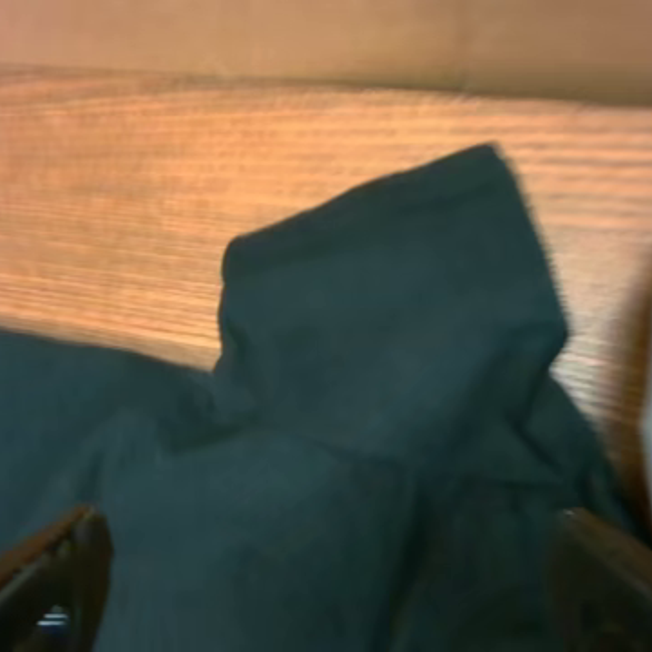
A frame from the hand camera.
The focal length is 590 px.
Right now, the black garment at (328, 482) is 18.2 centimeters from the gripper tips.
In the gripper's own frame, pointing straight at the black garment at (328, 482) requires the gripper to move down.
